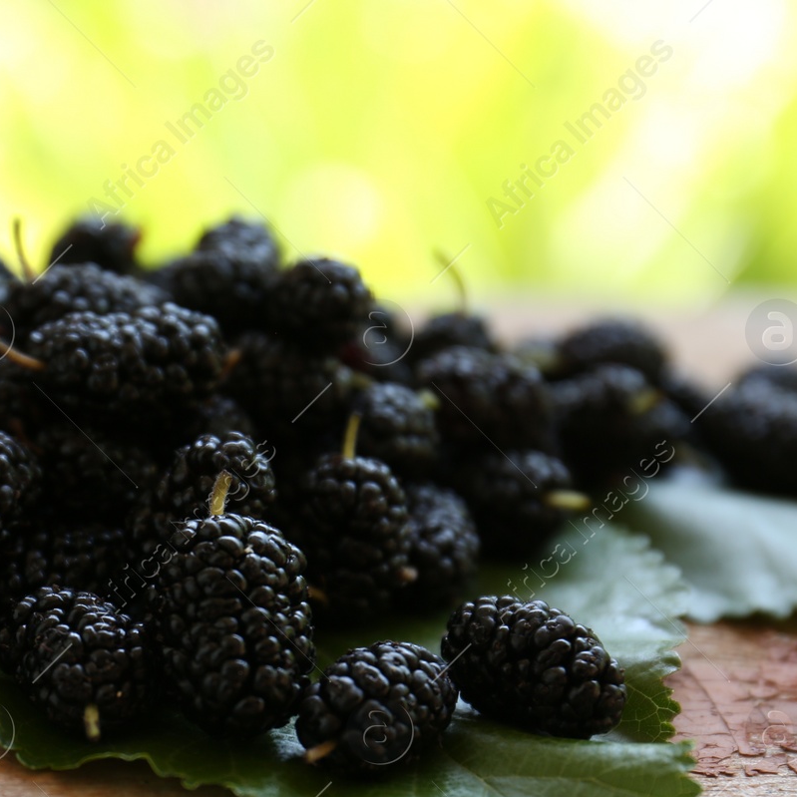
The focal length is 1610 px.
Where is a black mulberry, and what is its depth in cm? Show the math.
Pixel: (232, 624)
Opposite edges: (224, 514), (240, 734)
Apparent size = sqrt((240 - 224)^2 + (734 - 514)^2) = 221 px
Real size: about 2.3 cm
Distance = focal length * real size / apparent size = 1610 * 2.3 / 221 = 16.8 cm
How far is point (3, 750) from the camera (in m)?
0.177
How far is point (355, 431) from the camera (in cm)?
20.1
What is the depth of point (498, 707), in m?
0.178
